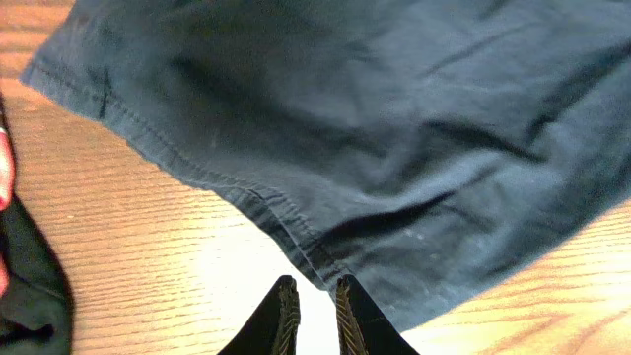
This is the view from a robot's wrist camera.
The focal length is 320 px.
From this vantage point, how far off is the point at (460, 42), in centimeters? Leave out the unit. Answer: 18.7
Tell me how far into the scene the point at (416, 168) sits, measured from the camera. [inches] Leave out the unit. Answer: 7.6
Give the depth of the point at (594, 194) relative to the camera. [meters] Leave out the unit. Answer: 0.216
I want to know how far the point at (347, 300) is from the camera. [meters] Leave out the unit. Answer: 0.077
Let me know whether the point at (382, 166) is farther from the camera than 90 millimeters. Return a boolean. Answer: true
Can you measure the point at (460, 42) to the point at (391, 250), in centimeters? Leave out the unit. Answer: 13.1
